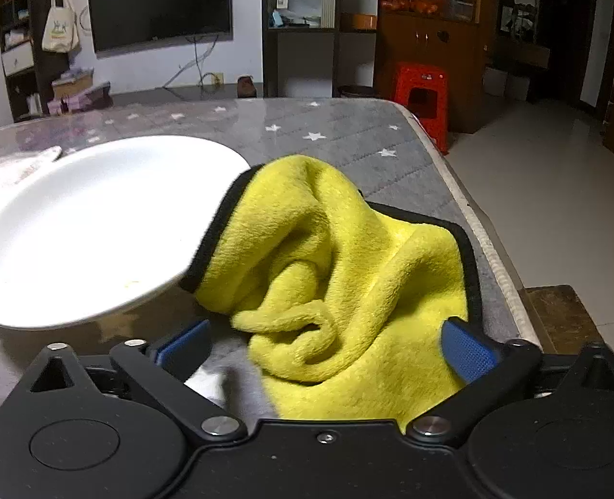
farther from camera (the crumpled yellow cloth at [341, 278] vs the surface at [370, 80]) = the surface at [370, 80]
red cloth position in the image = not found
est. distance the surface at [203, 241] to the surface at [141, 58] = 8.3 ft
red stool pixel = [419, 100]
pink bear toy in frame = no
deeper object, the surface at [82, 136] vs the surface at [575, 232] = the surface at [575, 232]
